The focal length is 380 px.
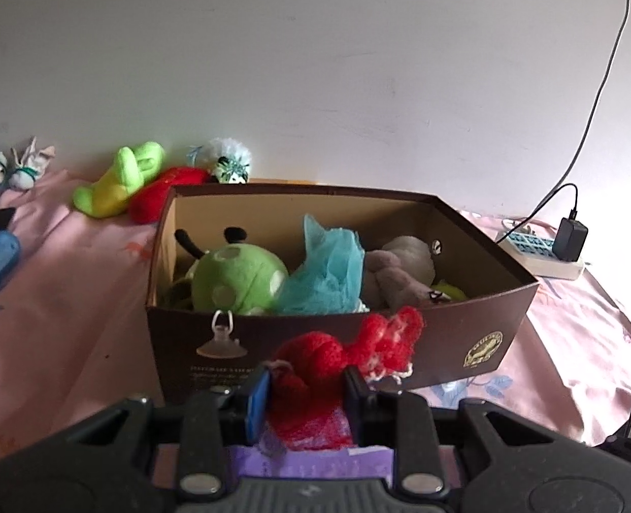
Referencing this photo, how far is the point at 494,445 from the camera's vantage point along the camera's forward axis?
6.7 centimetres

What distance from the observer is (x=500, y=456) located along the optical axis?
6.2 centimetres

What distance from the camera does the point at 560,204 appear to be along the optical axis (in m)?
0.73

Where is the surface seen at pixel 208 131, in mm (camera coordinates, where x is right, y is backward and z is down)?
(-191, -637, -228)

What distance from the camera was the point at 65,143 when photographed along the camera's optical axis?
2.025ft

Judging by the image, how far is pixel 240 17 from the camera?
53.8 cm

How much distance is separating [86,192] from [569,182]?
0.95 meters

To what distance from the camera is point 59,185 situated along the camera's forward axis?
589mm

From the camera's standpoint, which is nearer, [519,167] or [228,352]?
[228,352]

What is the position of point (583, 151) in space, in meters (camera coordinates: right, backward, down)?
(0.596, -0.665, -0.246)

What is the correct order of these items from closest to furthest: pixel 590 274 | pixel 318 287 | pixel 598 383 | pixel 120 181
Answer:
pixel 318 287 → pixel 598 383 → pixel 120 181 → pixel 590 274

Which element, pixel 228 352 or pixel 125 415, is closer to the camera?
pixel 125 415

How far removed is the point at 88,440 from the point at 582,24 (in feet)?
3.03

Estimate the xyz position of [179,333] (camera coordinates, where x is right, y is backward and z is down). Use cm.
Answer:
(-8.0, -20.9, 4.5)

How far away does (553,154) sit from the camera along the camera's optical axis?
2.208 ft

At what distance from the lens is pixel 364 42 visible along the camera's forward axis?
0.57m

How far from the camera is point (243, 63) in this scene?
0.58m

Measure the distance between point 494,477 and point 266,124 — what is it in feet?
2.15

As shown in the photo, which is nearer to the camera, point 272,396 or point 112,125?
point 272,396

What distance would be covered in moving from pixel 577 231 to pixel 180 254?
57.4 cm

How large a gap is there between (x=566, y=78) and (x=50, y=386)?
37.71 inches

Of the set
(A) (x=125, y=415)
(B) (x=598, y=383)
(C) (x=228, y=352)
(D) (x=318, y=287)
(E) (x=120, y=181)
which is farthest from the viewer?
(E) (x=120, y=181)

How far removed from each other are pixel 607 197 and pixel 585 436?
728 millimetres
